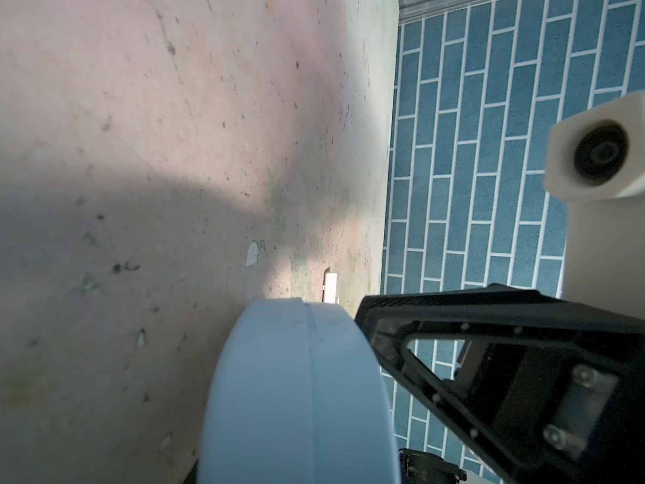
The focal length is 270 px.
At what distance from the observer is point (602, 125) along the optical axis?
0.103 meters

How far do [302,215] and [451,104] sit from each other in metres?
0.591

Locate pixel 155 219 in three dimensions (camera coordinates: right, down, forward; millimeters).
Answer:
(-49, -6, 75)

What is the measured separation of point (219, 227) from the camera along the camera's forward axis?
0.101 metres

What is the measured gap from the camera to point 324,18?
197mm

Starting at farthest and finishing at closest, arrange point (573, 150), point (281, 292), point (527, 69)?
point (527, 69)
point (281, 292)
point (573, 150)

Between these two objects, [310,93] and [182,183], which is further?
[310,93]

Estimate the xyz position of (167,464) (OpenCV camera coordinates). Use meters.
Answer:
(-0.052, 0.069, 0.081)

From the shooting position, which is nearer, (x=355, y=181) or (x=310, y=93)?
(x=310, y=93)

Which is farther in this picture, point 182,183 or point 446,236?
point 446,236

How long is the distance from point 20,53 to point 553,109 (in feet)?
2.429

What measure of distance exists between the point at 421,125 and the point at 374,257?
1.077 feet

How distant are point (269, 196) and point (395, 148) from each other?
23.55 inches

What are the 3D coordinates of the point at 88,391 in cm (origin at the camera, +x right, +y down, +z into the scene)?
(-5.7, 3.4, 5.8)

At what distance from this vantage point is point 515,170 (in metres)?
0.597

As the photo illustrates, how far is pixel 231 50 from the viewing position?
10.4 cm

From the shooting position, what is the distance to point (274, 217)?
5.62 inches

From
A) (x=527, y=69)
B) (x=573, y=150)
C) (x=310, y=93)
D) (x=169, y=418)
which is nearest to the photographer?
(x=169, y=418)

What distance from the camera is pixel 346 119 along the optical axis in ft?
0.879

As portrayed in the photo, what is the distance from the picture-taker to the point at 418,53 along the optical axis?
642 millimetres

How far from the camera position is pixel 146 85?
2.79 inches

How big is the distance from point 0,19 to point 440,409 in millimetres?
153

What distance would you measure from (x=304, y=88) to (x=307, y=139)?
0.090 feet
